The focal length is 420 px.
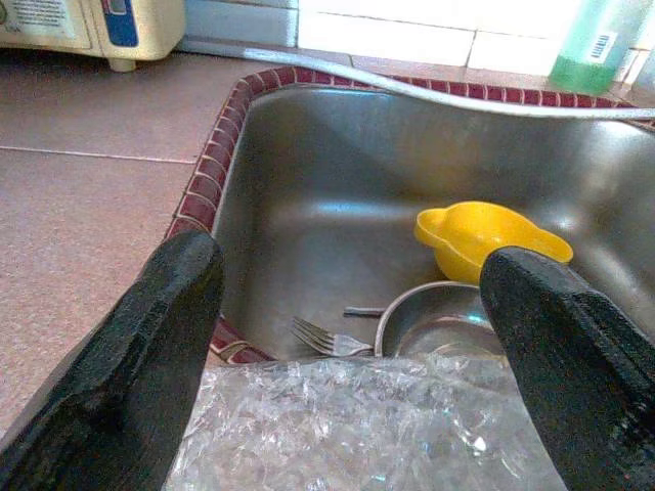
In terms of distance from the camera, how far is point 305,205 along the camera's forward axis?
1.427 feet

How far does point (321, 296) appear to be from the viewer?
1.236ft

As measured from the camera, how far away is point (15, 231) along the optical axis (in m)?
0.172

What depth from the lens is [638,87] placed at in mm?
455

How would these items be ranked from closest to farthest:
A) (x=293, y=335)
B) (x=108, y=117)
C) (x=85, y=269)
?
(x=85, y=269)
(x=108, y=117)
(x=293, y=335)

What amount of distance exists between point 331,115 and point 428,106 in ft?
0.311

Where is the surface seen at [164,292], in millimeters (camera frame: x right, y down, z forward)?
(-29, 8, 73)

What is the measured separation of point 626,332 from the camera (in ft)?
0.218

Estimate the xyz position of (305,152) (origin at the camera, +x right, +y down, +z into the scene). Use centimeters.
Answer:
(-2.3, -9.2, 41.1)

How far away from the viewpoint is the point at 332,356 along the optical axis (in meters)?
0.328

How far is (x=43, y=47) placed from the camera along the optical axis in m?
0.281

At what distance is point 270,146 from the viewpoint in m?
0.375

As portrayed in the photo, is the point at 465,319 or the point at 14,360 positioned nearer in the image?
the point at 14,360

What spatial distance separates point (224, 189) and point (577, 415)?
0.205 meters

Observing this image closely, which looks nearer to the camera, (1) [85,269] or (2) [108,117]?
(1) [85,269]

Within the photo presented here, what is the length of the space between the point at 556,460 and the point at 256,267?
0.312m

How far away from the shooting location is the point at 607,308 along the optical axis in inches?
2.82

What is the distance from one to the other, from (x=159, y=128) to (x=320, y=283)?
0.645ft

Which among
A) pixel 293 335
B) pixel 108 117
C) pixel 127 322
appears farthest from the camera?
pixel 293 335

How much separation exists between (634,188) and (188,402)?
48.5cm

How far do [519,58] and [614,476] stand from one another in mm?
508

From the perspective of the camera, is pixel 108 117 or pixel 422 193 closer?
pixel 108 117

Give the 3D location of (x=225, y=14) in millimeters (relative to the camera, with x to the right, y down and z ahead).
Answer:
(-106, -237, 421)
